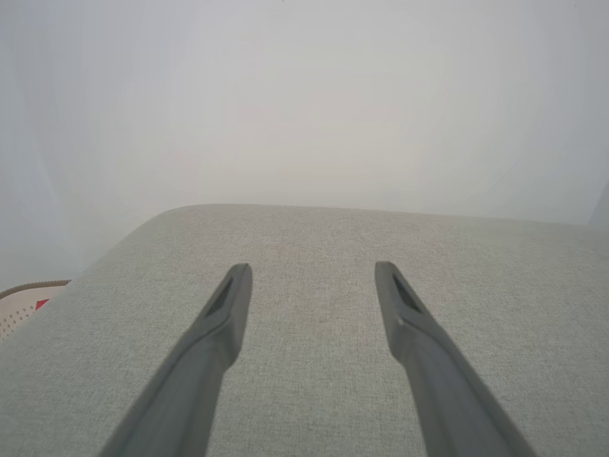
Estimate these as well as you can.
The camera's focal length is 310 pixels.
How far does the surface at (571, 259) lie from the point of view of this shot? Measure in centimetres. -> Estimated at 38.7 cm.
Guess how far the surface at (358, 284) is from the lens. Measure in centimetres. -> Roughly 34.4 cm from the viewpoint.
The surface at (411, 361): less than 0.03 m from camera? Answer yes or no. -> No
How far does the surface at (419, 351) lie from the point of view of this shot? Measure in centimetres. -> Its depth is about 7.1 cm.
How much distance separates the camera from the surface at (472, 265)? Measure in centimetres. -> About 37.2 cm.
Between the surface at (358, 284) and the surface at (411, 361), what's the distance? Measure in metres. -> approx 0.274 m
